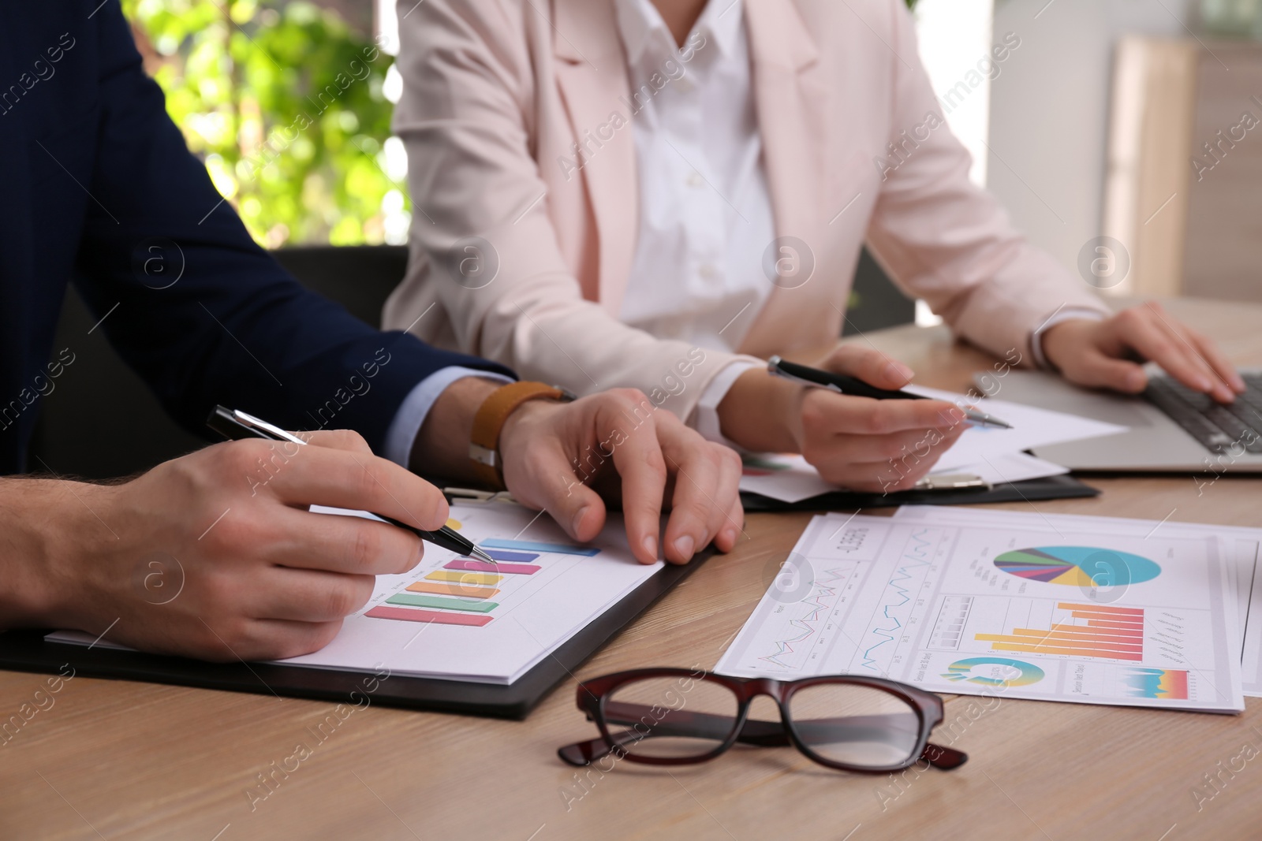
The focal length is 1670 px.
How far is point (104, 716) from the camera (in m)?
0.639
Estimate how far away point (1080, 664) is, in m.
0.677
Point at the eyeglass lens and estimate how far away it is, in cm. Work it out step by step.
Pixel: (672, 716)
Endpoints: (605, 715), (736, 715)
Size in the image = 736 − 605 = 131 px
Actual size ≈ 4.9 cm
Depth = focal length × actual size ÷ size in the image = 1670 × 4.9 ÷ 131 = 62.5 cm
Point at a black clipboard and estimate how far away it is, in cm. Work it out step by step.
Pixel: (933, 496)
Endpoints: (744, 504), (1097, 488)
Size in the image = √((1097 − 744)² + (504 − 488)²) = 353 px
Actual size ≈ 19.1 cm
Depth = focal length × actual size ÷ size in the image = 1670 × 19.1 ÷ 353 = 90.4 cm
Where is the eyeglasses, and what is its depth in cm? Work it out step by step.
Pixel: (723, 721)
Endpoints: (580, 706), (965, 756)
Size in the image = √((965 − 580)² + (756 − 706)²) = 388 px
Actual size ≈ 14.3 cm
Depth = focal length × actual size ÷ size in the image = 1670 × 14.3 ÷ 388 = 61.5 cm
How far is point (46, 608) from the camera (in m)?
0.682
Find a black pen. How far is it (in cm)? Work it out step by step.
Pixel: (271, 431)
Endpoints: (214, 411), (494, 563)
Size in the image = √((494 − 214)² + (563 − 411)²) = 319 px
Actual size ≈ 13.1 cm
Depth = focal length × actual size ÷ size in the image = 1670 × 13.1 ÷ 319 = 68.6 cm
